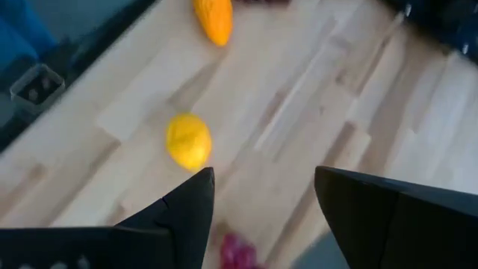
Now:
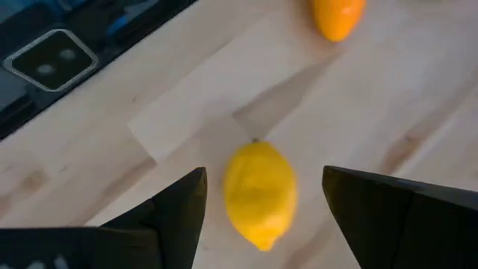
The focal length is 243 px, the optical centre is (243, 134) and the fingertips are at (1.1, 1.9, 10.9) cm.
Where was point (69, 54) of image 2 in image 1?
[46, 81]
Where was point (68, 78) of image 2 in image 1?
[44, 98]
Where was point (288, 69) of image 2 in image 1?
[195, 68]
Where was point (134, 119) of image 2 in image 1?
[99, 118]
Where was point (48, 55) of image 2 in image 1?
[34, 83]
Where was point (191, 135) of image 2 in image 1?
[141, 120]
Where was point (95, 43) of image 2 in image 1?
[60, 72]
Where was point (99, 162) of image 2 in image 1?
[81, 150]
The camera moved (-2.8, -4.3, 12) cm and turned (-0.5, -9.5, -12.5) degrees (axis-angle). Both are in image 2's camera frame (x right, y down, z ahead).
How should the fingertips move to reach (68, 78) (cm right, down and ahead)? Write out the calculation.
In image 1: (44, 98)
Lens distortion: small
Without the rotation = (44, 98) rotated by (0.5, 9.5, 12.5) degrees = (114, 66)
Disparity in x = 114 - 68 = 46 px
Pixels from centre = 114 - 243 = -129 px
Depth = (focal length * move right - pixels from centre * move ahead) / disparity = (243 * (-2.8) - (-129) * 12) / 46 = (-680.4 - (-1548)) / 46 = 867.6 / 46 = 18.9 cm
Right of the camera ~ -13.9 cm
Down from the camera ~ -4.5 cm
Offset = (right, down, depth) - fingertips = (-13.9, -4.5, 18.9) - (1.1, 1.9, 10.9) = (-15.0, -6.4, 8.0) cm
Between the fingers? no
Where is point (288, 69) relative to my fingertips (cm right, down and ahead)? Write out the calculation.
In image 1: (195, 68)
Lens distortion: small
Without the rotation = (195, 68) rotated by (0.5, 9.5, 12.5) degrees = (251, 62)
Disparity in x = 251 - 288 = -37 px
Pixels from centre = 251 - 243 = 8 px
Depth = (focal length * move right - pixels from centre * move ahead) / disparity = (243 * (-2.8) - 8 * 12) / (-37) = (-680.4 - 96) / (-37) = -776.4 / (-37) = 21.0 cm
Right of the camera = (x - centre x) * depth / focal length = (288 - 243) * 21.0 / 243 = 3.9 cm
Down from the camera = (y - centre y) * depth / focal length = (69 - 134) * 21.0 / 243 = -5.6 cm
Offset = (right, down, depth) - fingertips = (3.9, -5.6, 21.0) - (1.1, 1.9, 10.9) = (2.8, -7.5, 10.1) cm
Between the fingers? no
